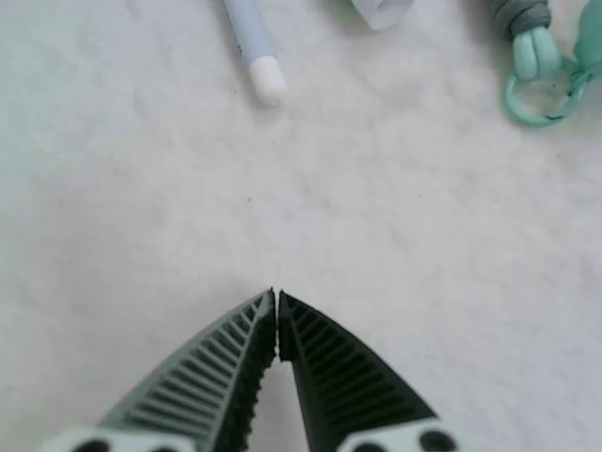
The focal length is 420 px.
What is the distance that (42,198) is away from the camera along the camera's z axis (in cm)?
19.8

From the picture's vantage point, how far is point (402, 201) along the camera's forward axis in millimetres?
175

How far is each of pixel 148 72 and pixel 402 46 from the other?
0.380 ft

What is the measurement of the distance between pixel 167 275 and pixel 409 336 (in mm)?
103

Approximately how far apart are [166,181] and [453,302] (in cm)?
13.2

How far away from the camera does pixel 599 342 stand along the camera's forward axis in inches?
6.20

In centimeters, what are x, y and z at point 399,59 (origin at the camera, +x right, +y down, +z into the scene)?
(4.2, -7.0, 18.3)

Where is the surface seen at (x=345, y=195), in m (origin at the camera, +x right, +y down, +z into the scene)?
(0.018, -0.011, 0.177)

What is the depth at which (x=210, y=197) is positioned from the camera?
0.608ft

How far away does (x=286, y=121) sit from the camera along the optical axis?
0.611 ft

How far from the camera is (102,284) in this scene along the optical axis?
18.7 centimetres

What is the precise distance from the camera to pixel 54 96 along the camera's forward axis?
206 millimetres

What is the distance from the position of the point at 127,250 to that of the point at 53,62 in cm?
10.3

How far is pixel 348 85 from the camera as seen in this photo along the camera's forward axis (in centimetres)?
18.5

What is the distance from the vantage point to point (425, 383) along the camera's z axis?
162 mm

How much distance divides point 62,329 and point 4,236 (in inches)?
2.10

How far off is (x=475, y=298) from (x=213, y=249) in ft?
0.353

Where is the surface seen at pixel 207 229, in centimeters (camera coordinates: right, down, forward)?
(-4.1, 0.3, 18.3)
